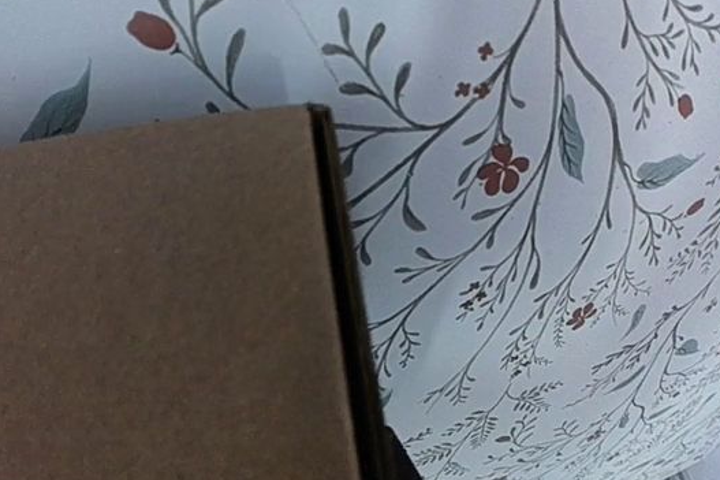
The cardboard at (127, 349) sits 6 centimeters from the gripper's fingertips.
